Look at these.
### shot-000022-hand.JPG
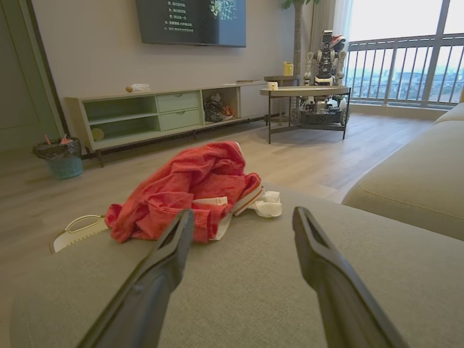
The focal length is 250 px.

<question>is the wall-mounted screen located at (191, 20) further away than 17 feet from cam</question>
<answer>No</answer>
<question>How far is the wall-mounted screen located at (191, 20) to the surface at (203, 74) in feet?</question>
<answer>Roughly 1.5 feet</answer>
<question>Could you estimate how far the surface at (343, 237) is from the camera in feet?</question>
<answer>Roughly 1.1 feet</answer>
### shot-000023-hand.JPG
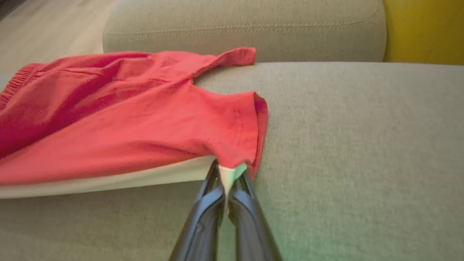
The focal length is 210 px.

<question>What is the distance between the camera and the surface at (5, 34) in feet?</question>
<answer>Roughly 4.2 feet</answer>
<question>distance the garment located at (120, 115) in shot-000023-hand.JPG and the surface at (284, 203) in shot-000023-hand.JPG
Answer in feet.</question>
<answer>Roughly 0.5 feet</answer>
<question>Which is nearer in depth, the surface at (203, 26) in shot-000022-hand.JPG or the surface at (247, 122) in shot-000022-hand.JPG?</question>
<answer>The surface at (203, 26) in shot-000022-hand.JPG</answer>
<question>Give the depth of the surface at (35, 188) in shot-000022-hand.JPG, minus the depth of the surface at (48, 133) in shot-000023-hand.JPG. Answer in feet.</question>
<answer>4.5 feet</answer>
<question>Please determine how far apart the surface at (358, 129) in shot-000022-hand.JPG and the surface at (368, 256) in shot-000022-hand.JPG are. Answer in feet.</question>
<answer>Roughly 8.0 feet</answer>
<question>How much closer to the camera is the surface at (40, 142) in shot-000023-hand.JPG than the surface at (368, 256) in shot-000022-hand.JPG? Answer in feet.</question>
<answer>0.4 feet</answer>
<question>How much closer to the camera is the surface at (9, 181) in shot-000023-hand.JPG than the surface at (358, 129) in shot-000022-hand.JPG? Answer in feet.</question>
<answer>7.4 feet</answer>
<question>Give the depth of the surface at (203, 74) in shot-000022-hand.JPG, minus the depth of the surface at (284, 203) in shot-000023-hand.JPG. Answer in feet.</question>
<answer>7.5 feet</answer>
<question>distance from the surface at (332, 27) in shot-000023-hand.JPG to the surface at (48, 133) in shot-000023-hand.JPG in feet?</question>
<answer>Roughly 1.3 feet</answer>
